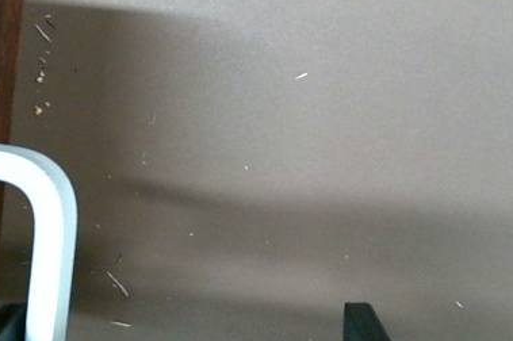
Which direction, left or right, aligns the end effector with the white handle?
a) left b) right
a
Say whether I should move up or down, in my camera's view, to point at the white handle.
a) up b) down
a
